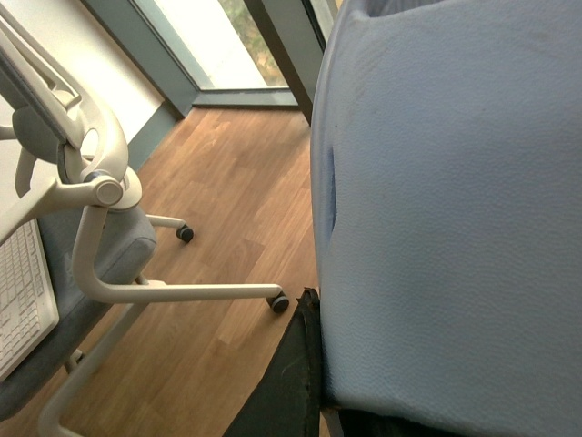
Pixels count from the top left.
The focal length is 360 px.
**Question:** Does the gap between the lens and the point at (429,164) exceed 1 inch? Answer yes or no.
**Answer:** Yes

**Question:** what is distance of the point at (308,391) to the camera
**Answer:** 2.5 inches

**Question:** From this vantage point, how far off is the point at (465,171)?
**Answer:** 2.5 inches

**Question:** Say the depth of the point at (216,135).
**Answer:** 61.5 inches

**Question:** Quick one: depth of the point at (358,207)?
**Answer:** 2.9 inches

**Question:** Depth estimate for the point at (458,238), please.
**Answer:** 2.5 inches

**Question:** What is the distance between the point at (465,171) and the point at (306,373), measured point to point?
**Answer:** 1.8 inches

